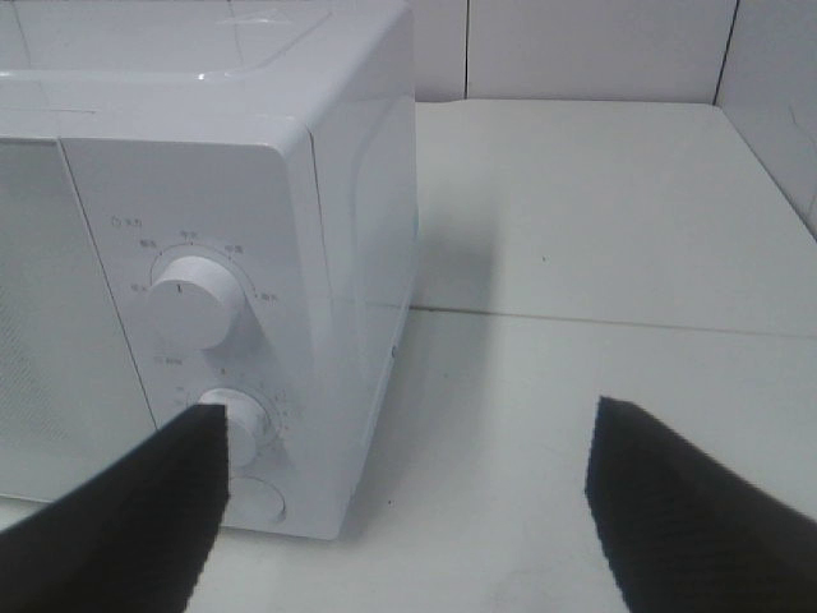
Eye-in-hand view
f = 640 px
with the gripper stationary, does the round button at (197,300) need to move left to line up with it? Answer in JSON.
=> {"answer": false}
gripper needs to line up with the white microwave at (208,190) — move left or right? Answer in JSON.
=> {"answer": "left"}
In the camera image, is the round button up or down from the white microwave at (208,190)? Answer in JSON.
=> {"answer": "down"}
